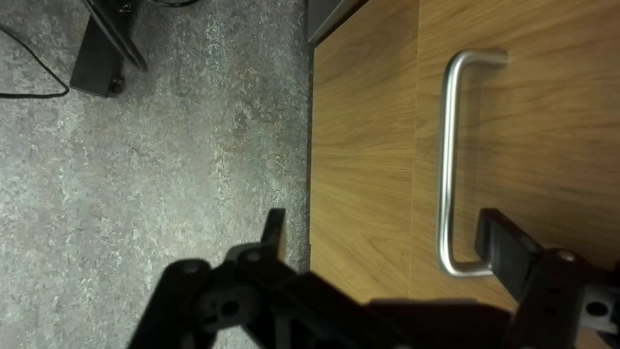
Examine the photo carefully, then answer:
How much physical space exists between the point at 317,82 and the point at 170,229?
49.7cm

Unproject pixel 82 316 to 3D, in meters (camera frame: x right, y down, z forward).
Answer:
(-0.521, 0.322, 0.809)

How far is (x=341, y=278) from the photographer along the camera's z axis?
0.672m

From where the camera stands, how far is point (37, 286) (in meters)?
0.778

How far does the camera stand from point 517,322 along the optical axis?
0.256 ft

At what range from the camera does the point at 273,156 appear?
91.7 centimetres

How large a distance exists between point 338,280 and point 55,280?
628mm

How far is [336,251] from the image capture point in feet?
2.329

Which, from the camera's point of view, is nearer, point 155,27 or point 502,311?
point 502,311

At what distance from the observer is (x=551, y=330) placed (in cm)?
7.6

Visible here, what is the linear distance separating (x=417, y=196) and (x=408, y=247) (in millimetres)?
67

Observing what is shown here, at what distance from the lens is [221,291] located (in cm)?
11.0

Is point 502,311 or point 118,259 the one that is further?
point 118,259

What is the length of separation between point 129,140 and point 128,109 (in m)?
0.071

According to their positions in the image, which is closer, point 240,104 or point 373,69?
point 373,69

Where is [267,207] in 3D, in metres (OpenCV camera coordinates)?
(-0.115, 0.084, 0.923)

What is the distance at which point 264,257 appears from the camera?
115 mm
